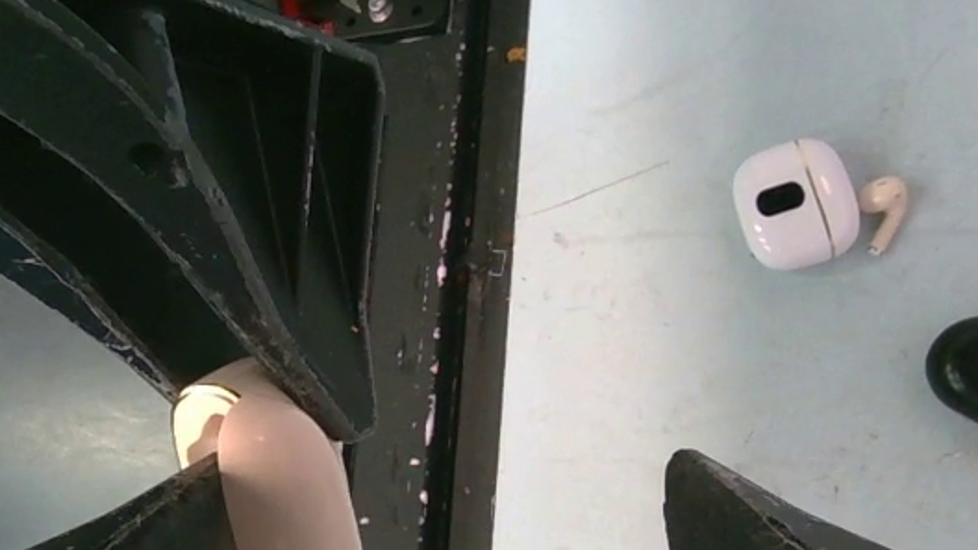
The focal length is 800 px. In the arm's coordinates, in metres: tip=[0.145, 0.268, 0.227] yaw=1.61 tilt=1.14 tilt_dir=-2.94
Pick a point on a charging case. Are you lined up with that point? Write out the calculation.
Charging case: pixel (793, 195)
Where the gripper would land if lowered straight down: (628, 519)
Gap right in the picture ≈ 0.079 m
Gap up in the picture ≈ 0.127 m
Picture right, in the arm's axes = (cos(yaw), sin(yaw)) = (cos(1.61), sin(1.61)) = (-0.039, 0.999)
Picture up, in the arm's axes = (-sin(yaw), cos(yaw)) = (-0.999, -0.039)
Move = gap right × picture right + gap up × picture up = 0.079 × (-0.039, 0.999) + 0.127 × (-0.999, -0.039) = (-0.130, 0.074) m
Target = tip + move = (0.145, 0.268) + (-0.130, 0.074) = (0.015, 0.342) m
Distance to move = √((-0.130)² + 0.074²) = 0.150 m
Lined up (within 0.02 m)? 0.150 ≥ 0.02, so no
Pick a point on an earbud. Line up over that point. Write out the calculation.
Earbud: pixel (882, 197)
Where the gripper would land if lowered straight down: (628, 519)
Gap right in the picture ≈ 0.114 m
Gap up in the picture ≈ 0.127 m
Picture right, in the arm's axes = (cos(yaw), sin(yaw)) = (cos(1.61), sin(1.61)) = (-0.039, 0.999)
Picture up, in the arm's axes = (-sin(yaw), cos(yaw)) = (-0.999, -0.039)
Move = gap right × picture right + gap up × picture up = 0.114 × (-0.039, 0.999) + 0.127 × (-0.999, -0.039) = (-0.131, 0.109) m
Target = tip + move = (0.145, 0.268) + (-0.131, 0.109) = (0.014, 0.377) m
Distance to move = √((-0.131)² + 0.109²) = 0.170 m
Lined up already (within 0.02 m)? 0.170 ≥ 0.02, so no
